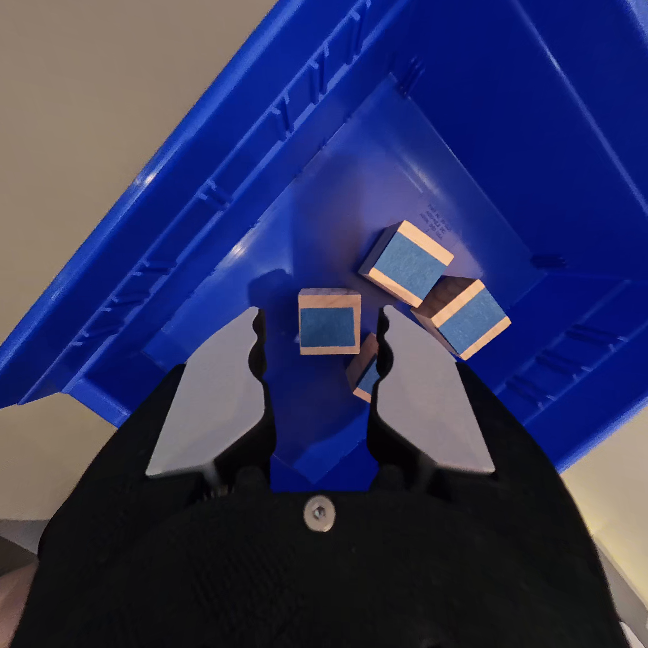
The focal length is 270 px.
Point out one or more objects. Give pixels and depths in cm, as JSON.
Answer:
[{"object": "pale grey table", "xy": [87, 105], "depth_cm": 17.3}, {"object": "partly hidden cube", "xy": [365, 371], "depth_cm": 18.0}]

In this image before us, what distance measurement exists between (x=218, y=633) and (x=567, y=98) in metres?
0.202

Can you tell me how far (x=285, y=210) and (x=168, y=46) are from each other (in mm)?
118

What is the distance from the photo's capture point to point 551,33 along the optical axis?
0.106 m

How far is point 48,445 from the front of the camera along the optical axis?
22.5 cm

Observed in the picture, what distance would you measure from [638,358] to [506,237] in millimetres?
107

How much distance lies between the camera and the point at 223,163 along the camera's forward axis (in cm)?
11.4

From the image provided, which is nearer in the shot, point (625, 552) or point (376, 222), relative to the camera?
point (376, 222)

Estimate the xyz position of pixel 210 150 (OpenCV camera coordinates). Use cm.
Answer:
(-4.3, -6.5, 10.2)

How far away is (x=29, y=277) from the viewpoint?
0.194 meters

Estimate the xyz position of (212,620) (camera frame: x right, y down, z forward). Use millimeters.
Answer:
(-16, 42, 39)

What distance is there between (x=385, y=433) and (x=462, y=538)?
0.086 ft

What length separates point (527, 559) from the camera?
0.048 metres

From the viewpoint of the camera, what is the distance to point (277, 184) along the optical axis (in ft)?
0.554

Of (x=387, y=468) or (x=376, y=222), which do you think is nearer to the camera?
(x=387, y=468)

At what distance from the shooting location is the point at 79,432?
0.223 m

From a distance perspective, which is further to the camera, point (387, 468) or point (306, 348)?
point (306, 348)

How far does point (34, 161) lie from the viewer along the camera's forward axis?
17.8 cm
